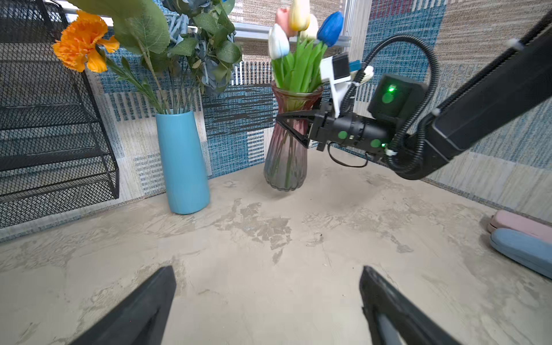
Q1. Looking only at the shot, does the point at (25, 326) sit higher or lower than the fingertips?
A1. lower

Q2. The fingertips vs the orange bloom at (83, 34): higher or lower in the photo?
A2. lower

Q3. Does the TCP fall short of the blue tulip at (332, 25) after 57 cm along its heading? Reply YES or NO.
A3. NO

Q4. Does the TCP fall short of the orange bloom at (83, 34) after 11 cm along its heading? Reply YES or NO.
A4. YES

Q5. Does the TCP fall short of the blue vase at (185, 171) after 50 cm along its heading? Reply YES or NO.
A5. NO

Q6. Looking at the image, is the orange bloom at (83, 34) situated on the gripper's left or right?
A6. left

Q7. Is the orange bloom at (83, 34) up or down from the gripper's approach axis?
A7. up

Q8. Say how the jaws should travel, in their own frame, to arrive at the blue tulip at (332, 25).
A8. right 10.3 cm / up 13.4 cm / forward 27.5 cm

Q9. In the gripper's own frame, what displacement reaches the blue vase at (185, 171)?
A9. left 16.6 cm / down 10.6 cm / forward 30.5 cm

